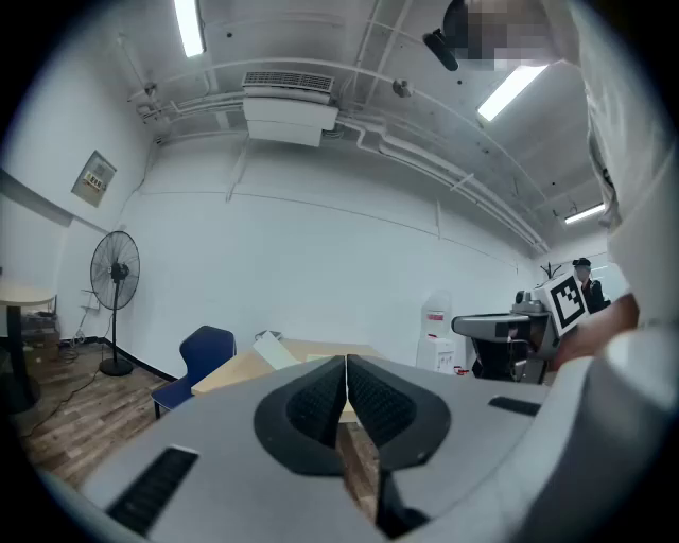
- Answer this for the image: point (384, 304) closer to the camera than the table at (239, 372)?
- nope
- How far away from the viewer does point (396, 195) sit? No need to be exact.
- About 1.9 m.
- Is point (334, 276) at a shallower depth than point (422, 191)?
- yep
- Depth to point (360, 168), please. No need to be exact.
- It's roughly 1.9 m from the lens.
